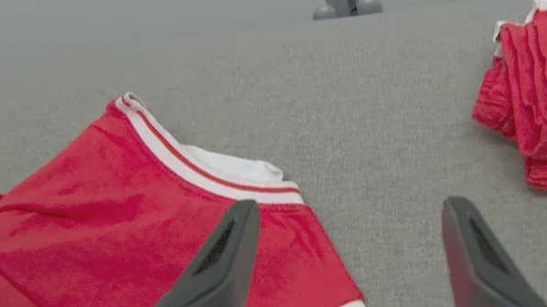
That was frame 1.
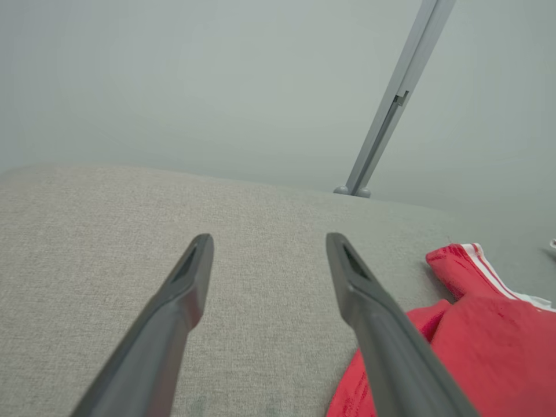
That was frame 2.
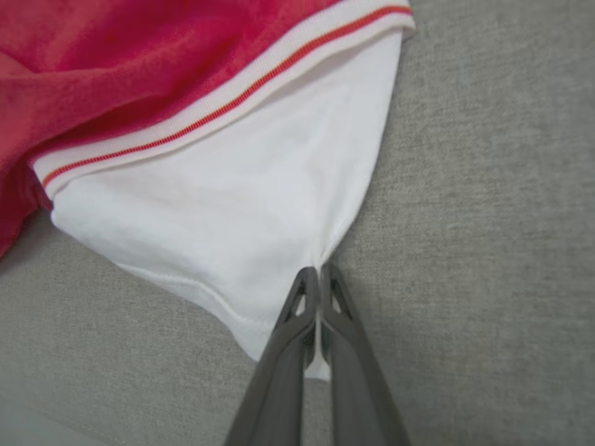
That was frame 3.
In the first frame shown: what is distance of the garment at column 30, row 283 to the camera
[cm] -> 23.0
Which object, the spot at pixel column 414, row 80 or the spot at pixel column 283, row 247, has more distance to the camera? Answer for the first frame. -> spot at pixel column 414, row 80
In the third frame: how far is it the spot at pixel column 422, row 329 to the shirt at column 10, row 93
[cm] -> 15.8
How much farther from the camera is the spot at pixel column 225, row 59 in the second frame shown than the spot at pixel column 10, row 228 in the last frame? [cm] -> 40.7
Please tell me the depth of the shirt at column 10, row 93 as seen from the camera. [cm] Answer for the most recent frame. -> 11.1
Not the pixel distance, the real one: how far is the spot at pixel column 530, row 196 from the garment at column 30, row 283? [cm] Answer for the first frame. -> 25.6
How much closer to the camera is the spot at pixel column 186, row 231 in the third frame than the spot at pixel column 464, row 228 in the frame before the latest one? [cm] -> 34.7
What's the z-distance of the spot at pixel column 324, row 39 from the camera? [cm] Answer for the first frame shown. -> 41.4
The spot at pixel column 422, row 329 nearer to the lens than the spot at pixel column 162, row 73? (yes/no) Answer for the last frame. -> Yes
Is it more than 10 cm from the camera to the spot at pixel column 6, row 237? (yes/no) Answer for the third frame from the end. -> Yes
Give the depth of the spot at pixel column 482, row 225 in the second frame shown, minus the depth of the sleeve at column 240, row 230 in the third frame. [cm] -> 38.1
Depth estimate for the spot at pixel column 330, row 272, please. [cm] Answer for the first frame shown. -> 22.8
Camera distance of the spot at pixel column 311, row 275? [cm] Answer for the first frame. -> 22.9
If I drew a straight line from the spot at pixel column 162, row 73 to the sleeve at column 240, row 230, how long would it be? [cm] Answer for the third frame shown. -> 6.4
